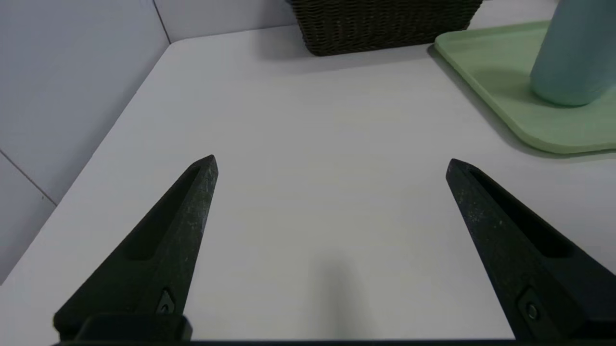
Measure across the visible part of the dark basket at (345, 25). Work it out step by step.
Physical size ~ 23.4 cm
Opposite edges: (300, 27), (465, 27)
Size in pixels = 465 - 300 = 165 px
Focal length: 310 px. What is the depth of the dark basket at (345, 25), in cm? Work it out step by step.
Distance = focal length * physical size / size in pixels = 310 * 23.4 / 165 = 44.0 cm
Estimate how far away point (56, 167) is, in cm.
29.6
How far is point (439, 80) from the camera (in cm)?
37.1
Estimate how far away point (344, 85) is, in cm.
38.4
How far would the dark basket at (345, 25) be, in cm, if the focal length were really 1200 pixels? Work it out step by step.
Distance = focal length * physical size / size in pixels = 1200 * 23.4 / 165 = 170.2 cm
